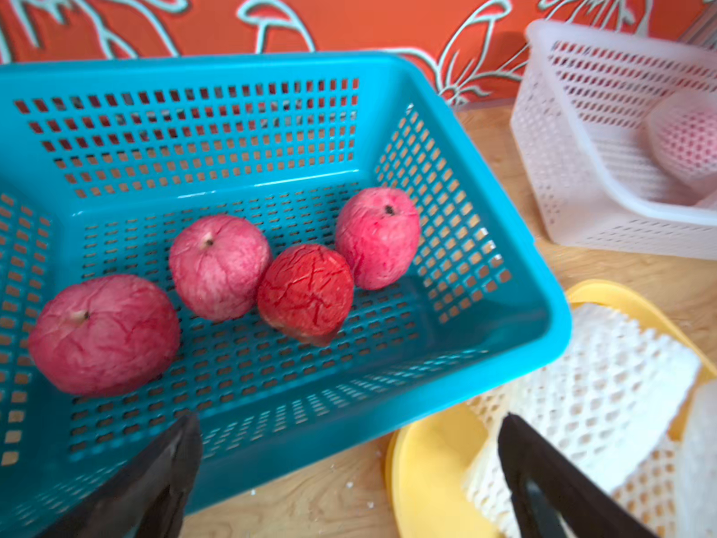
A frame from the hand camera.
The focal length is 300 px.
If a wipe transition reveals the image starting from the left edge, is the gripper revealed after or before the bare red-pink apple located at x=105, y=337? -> After.
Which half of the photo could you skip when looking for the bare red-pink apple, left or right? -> Right.
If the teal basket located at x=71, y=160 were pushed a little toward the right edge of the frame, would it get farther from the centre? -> No.
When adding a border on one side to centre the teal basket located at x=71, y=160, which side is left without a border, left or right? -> Right.
